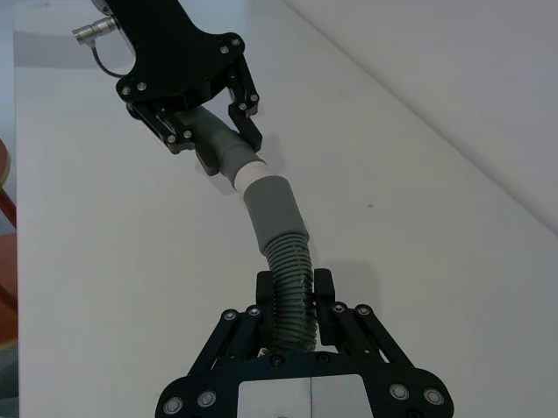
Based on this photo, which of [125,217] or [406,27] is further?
[406,27]

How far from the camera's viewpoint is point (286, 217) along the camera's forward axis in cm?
16.9

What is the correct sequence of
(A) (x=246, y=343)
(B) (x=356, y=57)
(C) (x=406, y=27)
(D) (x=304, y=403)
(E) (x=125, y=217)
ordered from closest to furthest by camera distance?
(D) (x=304, y=403), (A) (x=246, y=343), (E) (x=125, y=217), (C) (x=406, y=27), (B) (x=356, y=57)

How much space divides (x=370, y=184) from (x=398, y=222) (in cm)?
5.5

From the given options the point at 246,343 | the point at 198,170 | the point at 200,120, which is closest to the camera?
the point at 246,343

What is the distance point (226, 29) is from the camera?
58.7 cm

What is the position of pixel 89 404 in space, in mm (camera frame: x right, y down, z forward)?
(-130, 135, 235)

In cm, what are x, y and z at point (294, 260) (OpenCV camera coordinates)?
(0.7, 2.4, 15.9)

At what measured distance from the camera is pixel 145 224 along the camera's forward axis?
1.064ft

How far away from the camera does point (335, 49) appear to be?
1.890 feet

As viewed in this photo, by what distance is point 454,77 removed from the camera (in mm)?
426

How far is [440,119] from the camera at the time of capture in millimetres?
467

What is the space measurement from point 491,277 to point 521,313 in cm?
3.8

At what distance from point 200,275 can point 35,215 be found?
0.17m

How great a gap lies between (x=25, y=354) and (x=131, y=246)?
107mm

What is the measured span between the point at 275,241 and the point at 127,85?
11.7 centimetres

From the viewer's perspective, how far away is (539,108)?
354mm

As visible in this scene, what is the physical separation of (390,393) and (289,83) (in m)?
0.47

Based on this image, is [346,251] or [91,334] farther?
[346,251]

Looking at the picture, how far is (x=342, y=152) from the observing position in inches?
16.40

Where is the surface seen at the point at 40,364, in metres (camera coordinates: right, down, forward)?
(-0.173, 0.113, 0.248)

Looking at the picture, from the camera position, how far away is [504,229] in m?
0.37

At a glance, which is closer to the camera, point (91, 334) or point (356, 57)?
point (91, 334)
